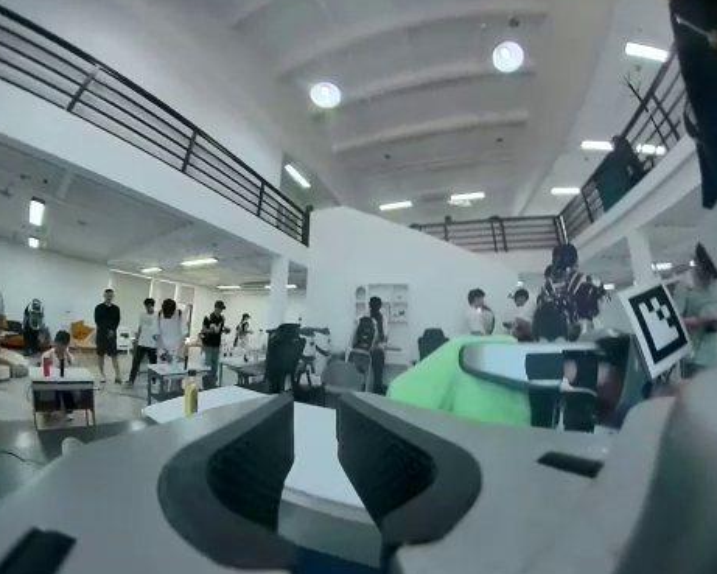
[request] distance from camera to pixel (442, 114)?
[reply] ~4768 mm
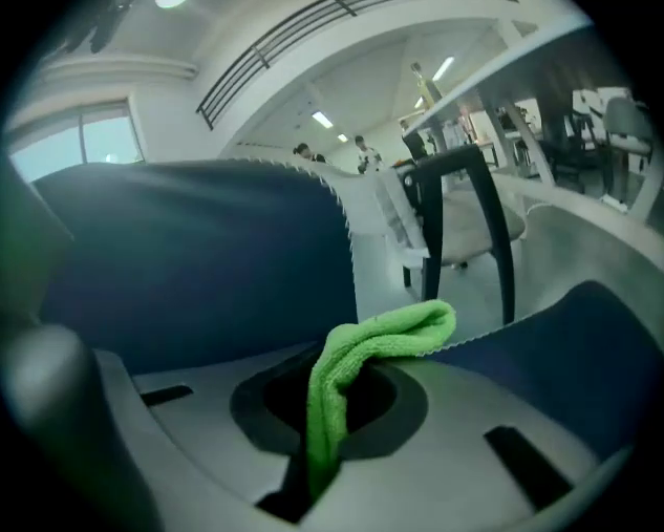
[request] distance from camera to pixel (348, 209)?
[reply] ~339 mm
